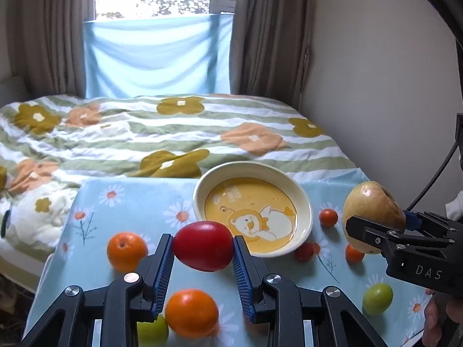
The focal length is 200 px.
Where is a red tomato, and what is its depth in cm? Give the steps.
Pixel: (203, 244)
Opposite edges: (202, 220), (202, 271)
Size in pixels = 271 - 220 = 51 px
Physical size ≈ 2.9 cm
Distance = focal length × physical size / size in pixels = 200 × 2.9 / 51 = 11.4 cm
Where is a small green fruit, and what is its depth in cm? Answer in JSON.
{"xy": [152, 335], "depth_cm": 16.0}
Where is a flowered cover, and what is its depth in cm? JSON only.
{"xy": [43, 147], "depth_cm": 74.8}
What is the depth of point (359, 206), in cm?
13.6
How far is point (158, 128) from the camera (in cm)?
88.4
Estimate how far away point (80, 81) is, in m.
1.159
